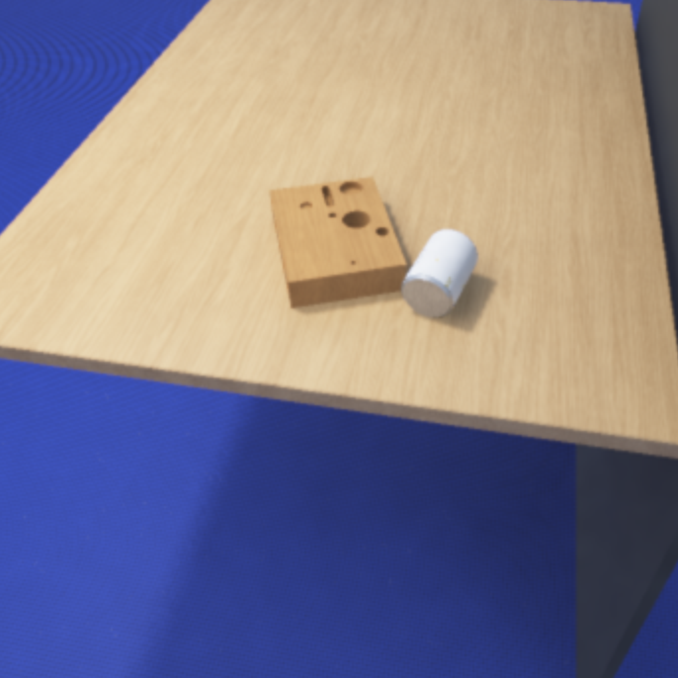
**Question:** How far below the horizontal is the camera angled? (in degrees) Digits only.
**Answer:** 47

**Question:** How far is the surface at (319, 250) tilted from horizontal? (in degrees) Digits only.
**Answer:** 0

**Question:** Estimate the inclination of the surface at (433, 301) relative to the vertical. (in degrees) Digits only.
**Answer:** 0

